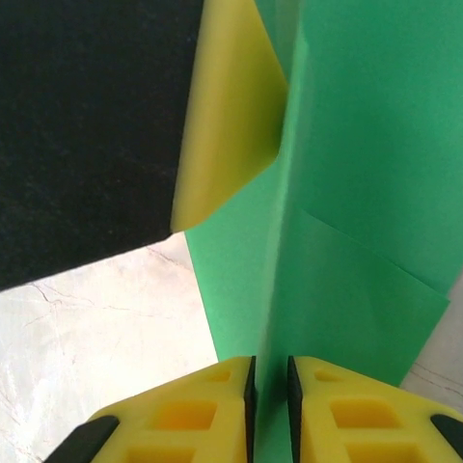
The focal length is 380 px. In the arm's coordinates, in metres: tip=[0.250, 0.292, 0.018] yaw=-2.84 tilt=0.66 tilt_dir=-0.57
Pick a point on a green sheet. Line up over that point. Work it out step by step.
Green sheet: pixel (420, 100)
Where the gripper would land: (274, 374)
Gap right in the picture ≈ 0.035 m
Gap up in the picture ≈ 0.062 m
Picture right, in the arm's axes = (cos(yaw), sin(yaw)) = (cos(-2.84), sin(-2.84)) = (-0.955, -0.297)
Picture up, in the arm's axes = (-sin(yaw), cos(yaw)) = (0.297, -0.955)
Move = gap right × picture right + gap up × picture up = 0.035 × (-0.955, -0.297) + 0.062 × (0.297, -0.955) = (-0.015, -0.070) m
Target = tip + move = (0.250, 0.292) + (-0.015, -0.070) = (0.235, 0.222) m
Length of the move = √((-0.015)² + (-0.070)²) = 0.072 m
Lined up to begin with (within 0.02 m)? 0.072 ≥ 0.02, so no
